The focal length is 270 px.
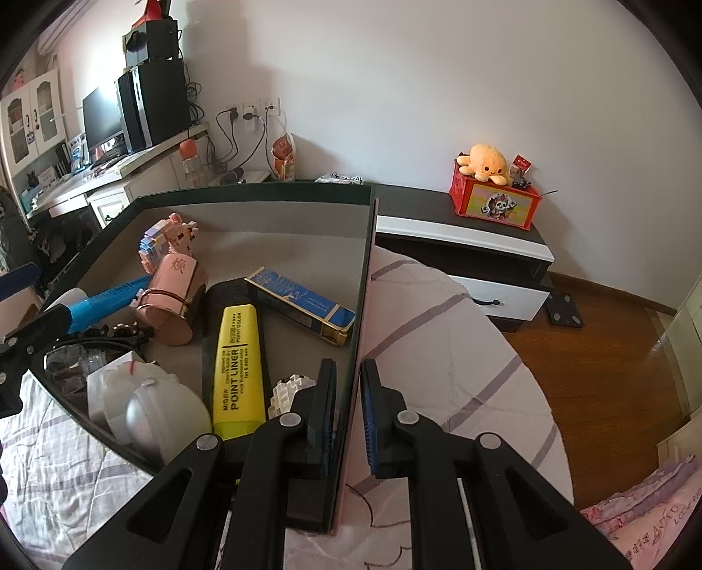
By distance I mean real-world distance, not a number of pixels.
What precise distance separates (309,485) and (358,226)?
20.5 cm

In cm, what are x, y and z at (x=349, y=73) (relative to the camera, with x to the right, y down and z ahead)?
(1.4, -83.9, 73.9)

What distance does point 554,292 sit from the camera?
115.7 centimetres

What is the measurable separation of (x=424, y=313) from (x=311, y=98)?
40.85 inches

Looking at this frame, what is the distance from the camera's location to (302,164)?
3.441ft

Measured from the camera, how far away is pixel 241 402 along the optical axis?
0.112 m

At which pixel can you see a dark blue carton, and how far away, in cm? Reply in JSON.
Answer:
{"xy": [303, 303], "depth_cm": 16.8}

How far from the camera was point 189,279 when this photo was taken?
0.164 m

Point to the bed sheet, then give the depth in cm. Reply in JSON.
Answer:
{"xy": [439, 351], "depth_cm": 16.6}

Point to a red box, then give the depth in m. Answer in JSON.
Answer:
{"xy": [496, 204], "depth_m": 0.824}

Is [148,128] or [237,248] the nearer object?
[237,248]

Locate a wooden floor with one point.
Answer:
(614, 351)

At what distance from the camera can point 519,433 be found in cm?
12.4

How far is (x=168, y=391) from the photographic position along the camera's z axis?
0.090 metres

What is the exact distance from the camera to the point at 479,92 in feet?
2.270

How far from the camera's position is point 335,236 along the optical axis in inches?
9.74

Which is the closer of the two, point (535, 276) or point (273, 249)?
point (273, 249)

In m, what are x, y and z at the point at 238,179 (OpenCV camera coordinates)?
(-0.447, -0.502, 0.988)

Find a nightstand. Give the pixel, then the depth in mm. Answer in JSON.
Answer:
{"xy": [465, 246], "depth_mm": 790}

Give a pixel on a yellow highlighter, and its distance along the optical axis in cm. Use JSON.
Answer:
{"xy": [239, 368], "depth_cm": 12.5}

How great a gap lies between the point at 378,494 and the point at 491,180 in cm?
96.5

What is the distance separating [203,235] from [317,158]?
3.046 ft

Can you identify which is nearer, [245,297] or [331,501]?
[331,501]
